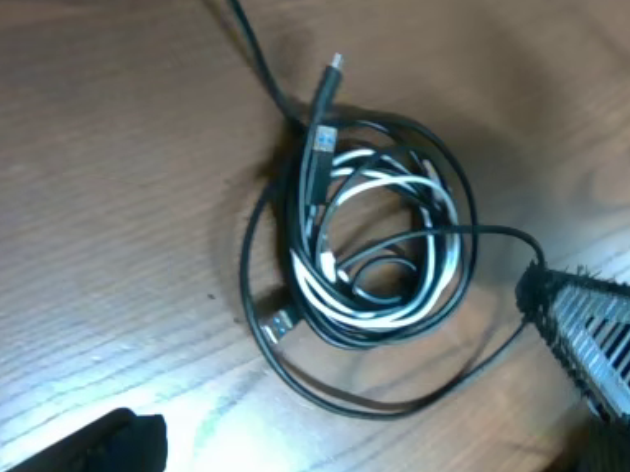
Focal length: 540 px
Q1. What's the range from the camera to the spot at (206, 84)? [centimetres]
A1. 26.9 cm

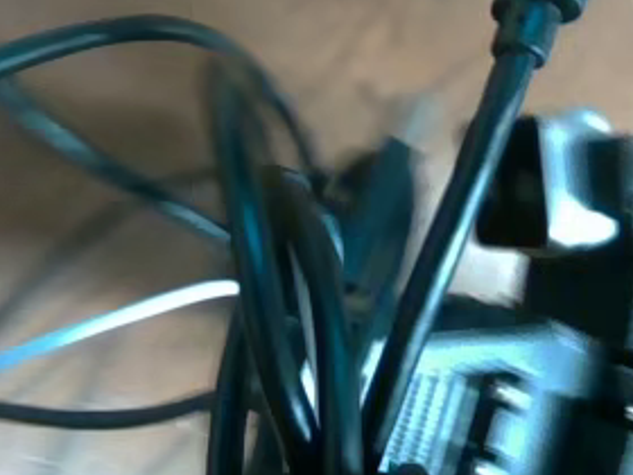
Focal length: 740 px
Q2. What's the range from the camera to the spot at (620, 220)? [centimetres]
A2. 21.5 cm

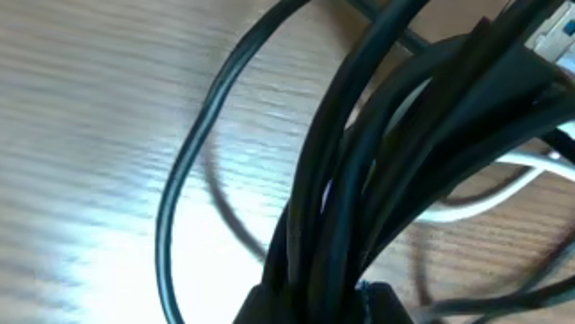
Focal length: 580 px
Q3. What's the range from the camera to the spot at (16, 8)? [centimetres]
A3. 18.6 cm

